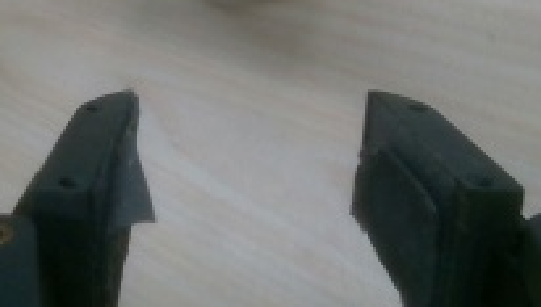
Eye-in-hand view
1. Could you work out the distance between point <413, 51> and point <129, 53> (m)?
~0.105 meters
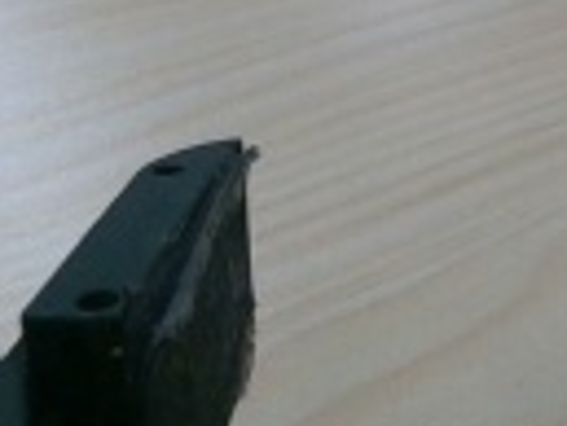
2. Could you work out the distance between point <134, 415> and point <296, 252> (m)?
~0.122 meters
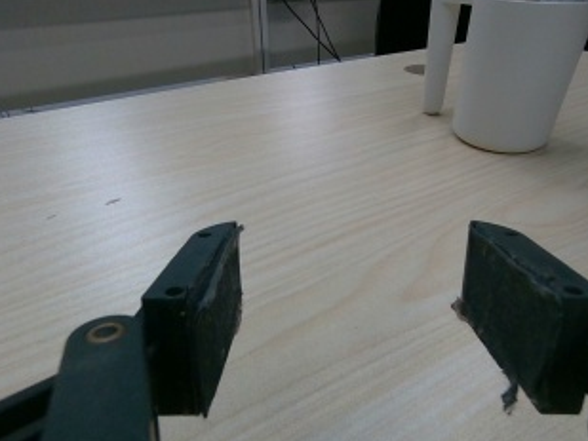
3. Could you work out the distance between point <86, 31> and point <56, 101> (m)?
~0.236 meters
